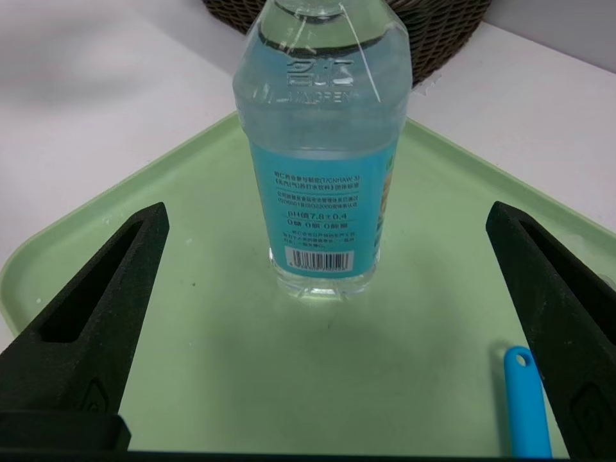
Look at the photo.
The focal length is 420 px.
> How far is the spot at <174, 230> to the spot at <400, 113>?
A: 13.8 inches B: 6.5 inches
B
> Is the spot at <489, 56> nearer to the camera than the spot at <308, 275>, or the other way round?
A: the spot at <308, 275> B: the spot at <489, 56>
A
> Give me the depth of the spot at <303, 217>.
A: 12.6 inches B: 6.6 inches C: 3.5 inches
B
> Range to the spot at <174, 230>?
A: 10.1 inches B: 20.7 inches C: 2.4 inches D: 4.9 inches
A
